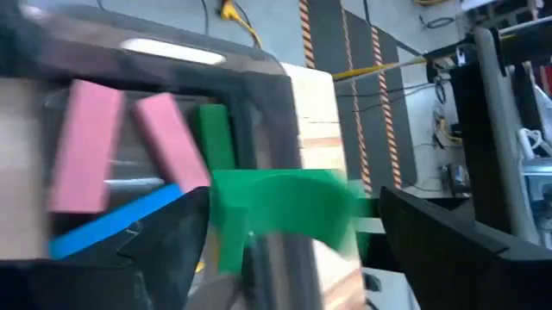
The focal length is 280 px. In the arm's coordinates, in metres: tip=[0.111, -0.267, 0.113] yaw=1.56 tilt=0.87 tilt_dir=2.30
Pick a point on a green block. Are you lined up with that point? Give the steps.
Green block: pixel (276, 211)
Spot straight below the gripper: (302, 200)
Gap right in the picture ≈ -0.009 m
Gap up in the picture ≈ -0.004 m
Picture right, in the arm's axes = (cos(yaw), sin(yaw)) = (cos(1.56), sin(1.56)) = (0.011, 1.000)
Picture up, in the arm's axes = (-sin(yaw), cos(yaw)) = (-1.000, 0.011)
Move = gap right * picture right + gap up * picture up = -0.009 * (0.011, 1.000) + (-0.004) * (-1.000, 0.011) = (0.004, -0.009) m
New position = tip + move = (0.111, -0.267) + (0.004, -0.009) = (0.115, -0.276) m
Distance to move = sqrt(0.004^2 + (-0.009)^2) = 0.010 m
Lined up (within 0.02 m)? 0.010 < 0.02, so yes
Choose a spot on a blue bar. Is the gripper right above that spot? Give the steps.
Blue bar: pixel (112, 221)
Spot straight below the gripper: (302, 200)
Gap right in the picture ≈ -0.043 m
Gap up in the picture ≈ -0.012 m
Picture right, in the arm's axes = (cos(yaw), sin(yaw)) = (cos(1.56), sin(1.56)) = (0.011, 1.000)
Picture up, in the arm's axes = (-sin(yaw), cos(yaw)) = (-1.000, 0.011)
Move = gap right * picture right + gap up * picture up = -0.043 * (0.011, 1.000) + (-0.012) * (-1.000, 0.011) = (0.012, -0.043) m
New position = tip + move = (0.111, -0.267) + (0.012, -0.043) = (0.123, -0.310) m
Distance to move = sqrt(0.012^2 + (-0.043)^2) = 0.045 m
Lined up (within 0.02 m)? 0.045 >= 0.02, so no
